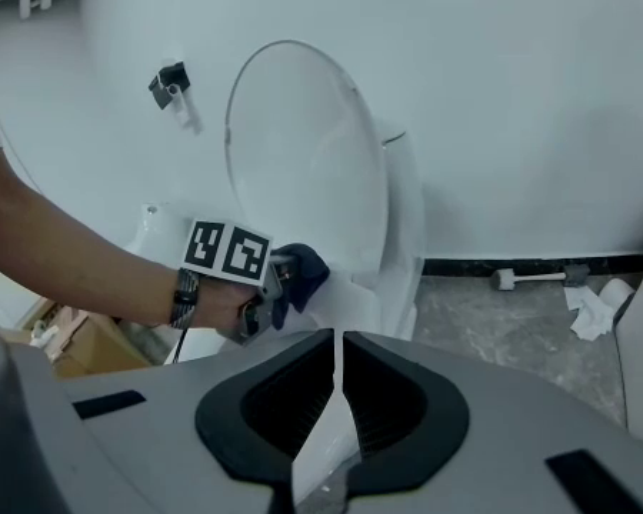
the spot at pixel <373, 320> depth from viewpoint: 29 cm
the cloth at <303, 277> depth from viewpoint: 35 cm
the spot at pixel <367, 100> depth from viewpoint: 49 cm
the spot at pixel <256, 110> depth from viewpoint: 34 cm
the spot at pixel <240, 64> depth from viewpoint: 54 cm
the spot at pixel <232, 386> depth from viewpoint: 7 cm
